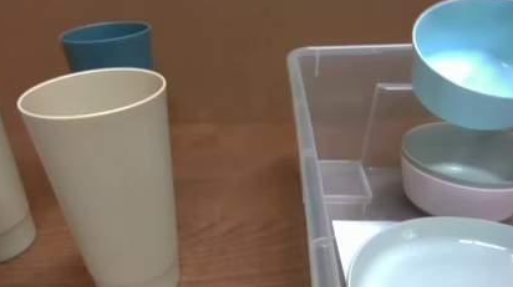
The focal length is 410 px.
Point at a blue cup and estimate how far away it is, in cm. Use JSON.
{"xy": [105, 45], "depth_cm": 36.7}
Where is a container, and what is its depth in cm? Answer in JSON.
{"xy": [360, 108], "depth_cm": 43.4}
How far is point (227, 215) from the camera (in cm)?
41.5
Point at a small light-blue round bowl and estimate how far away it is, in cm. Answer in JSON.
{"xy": [489, 81], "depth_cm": 34.1}
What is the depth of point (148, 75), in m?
0.27
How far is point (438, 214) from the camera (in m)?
0.37
